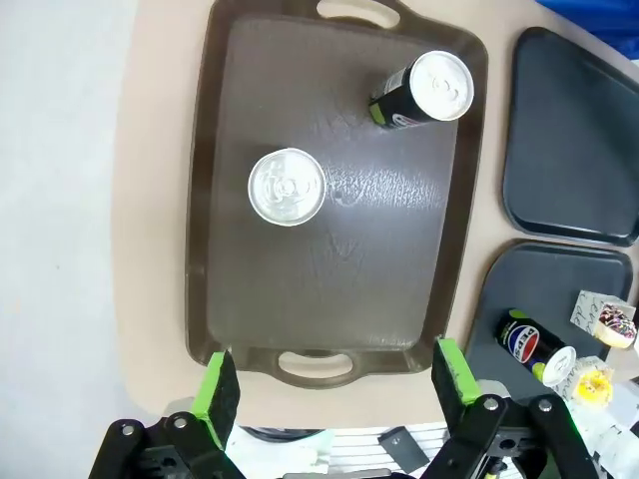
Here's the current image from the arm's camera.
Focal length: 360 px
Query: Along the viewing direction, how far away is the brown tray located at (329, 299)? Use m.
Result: 0.389 metres
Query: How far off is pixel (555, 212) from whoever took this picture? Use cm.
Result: 40.5 centimetres
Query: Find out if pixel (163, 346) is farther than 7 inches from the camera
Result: Yep
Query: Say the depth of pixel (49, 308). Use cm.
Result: 34.9 centimetres
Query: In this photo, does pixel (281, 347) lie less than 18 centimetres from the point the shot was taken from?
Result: Nope
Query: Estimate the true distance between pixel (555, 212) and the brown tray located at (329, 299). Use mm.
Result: 315 millimetres
